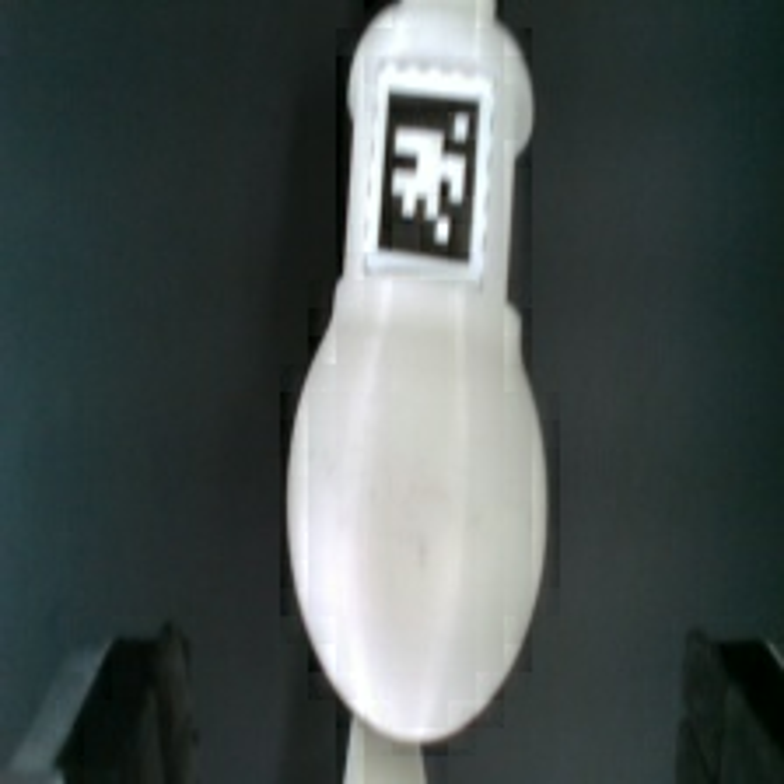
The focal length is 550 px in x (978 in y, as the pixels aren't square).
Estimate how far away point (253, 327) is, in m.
0.158
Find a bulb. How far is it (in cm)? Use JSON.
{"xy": [421, 474], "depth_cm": 10.6}
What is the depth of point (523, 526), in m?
0.112
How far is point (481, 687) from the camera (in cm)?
11.3
